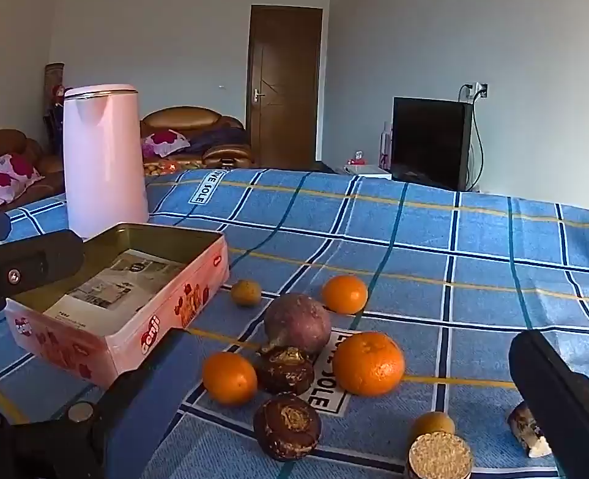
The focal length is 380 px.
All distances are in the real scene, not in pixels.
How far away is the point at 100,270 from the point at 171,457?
0.28m

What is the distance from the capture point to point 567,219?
424 mm

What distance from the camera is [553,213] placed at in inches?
17.21

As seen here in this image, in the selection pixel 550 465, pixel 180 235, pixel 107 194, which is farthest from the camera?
pixel 107 194

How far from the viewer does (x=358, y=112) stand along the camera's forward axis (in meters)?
3.31

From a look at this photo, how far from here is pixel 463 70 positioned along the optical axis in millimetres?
1714

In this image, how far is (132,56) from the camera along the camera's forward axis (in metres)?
3.77

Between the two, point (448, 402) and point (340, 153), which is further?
point (340, 153)

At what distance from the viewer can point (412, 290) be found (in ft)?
1.20

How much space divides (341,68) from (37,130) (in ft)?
11.64

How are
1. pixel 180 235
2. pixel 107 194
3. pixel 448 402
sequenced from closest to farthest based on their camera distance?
pixel 448 402 < pixel 180 235 < pixel 107 194

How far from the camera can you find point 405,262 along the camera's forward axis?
424 millimetres

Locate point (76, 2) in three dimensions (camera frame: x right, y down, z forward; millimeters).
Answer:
(-2812, -2773, 3331)

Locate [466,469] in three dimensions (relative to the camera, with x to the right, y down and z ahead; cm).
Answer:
(7.7, 11.2, 14.1)

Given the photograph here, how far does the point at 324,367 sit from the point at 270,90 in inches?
177.26

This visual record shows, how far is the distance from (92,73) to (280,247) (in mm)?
4517

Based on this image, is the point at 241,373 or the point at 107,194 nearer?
the point at 241,373

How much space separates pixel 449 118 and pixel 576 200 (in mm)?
741

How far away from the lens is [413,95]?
89.98 inches

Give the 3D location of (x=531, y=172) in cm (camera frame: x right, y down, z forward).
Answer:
(98.8, -28.1, 133.9)

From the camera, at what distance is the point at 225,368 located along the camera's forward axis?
223 mm

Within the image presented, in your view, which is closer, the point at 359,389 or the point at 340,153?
the point at 359,389

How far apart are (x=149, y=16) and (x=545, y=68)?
13.731 feet
